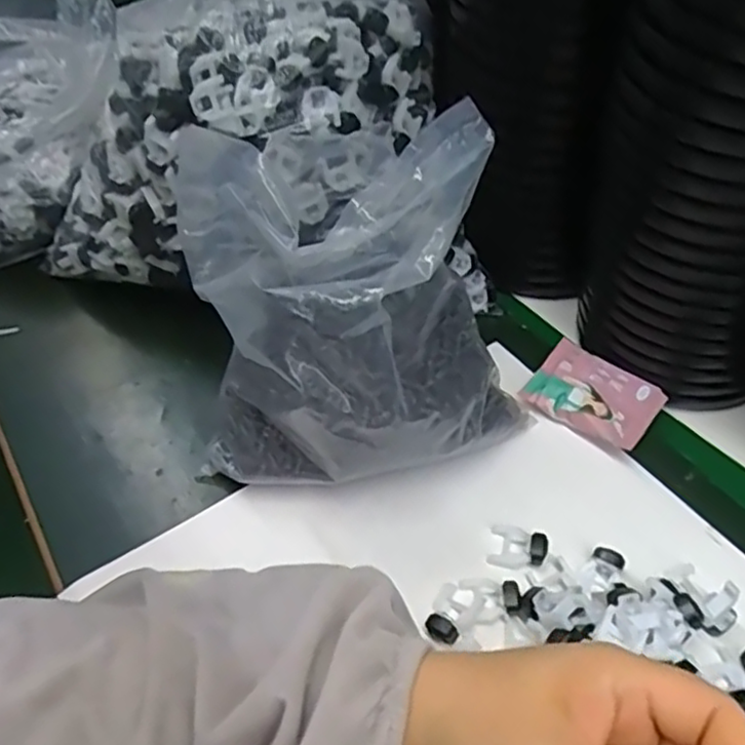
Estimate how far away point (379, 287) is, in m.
0.30
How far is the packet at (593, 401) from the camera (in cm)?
42.1
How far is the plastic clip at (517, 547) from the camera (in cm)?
35.6
